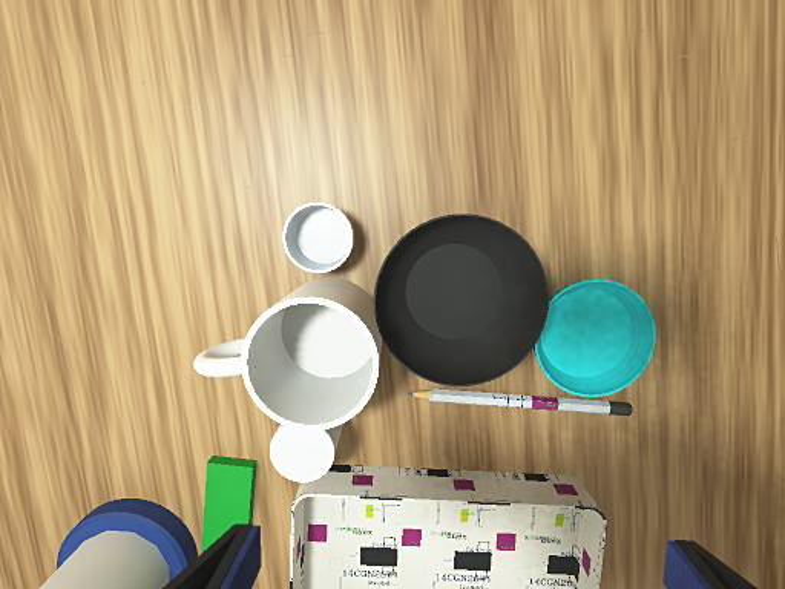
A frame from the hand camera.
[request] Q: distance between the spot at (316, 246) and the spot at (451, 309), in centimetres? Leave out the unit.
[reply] 9.5
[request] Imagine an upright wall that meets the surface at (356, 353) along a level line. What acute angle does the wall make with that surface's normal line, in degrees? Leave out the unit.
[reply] 0
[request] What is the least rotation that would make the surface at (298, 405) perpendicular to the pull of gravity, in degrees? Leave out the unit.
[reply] 90
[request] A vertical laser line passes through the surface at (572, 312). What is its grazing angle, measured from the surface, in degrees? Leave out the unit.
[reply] 90
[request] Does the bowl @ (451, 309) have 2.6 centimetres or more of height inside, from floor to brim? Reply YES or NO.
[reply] YES.
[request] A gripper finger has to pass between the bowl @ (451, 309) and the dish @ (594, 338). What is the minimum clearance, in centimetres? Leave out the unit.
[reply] 1.0
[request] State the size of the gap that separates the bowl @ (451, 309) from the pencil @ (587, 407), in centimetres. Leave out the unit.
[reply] 2.8
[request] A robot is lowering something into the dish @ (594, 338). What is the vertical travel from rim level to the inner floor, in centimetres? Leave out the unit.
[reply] 1.6
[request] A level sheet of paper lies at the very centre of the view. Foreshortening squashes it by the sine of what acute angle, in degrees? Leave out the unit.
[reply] 81
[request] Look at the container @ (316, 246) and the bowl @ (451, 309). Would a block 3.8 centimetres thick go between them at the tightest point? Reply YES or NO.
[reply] NO.
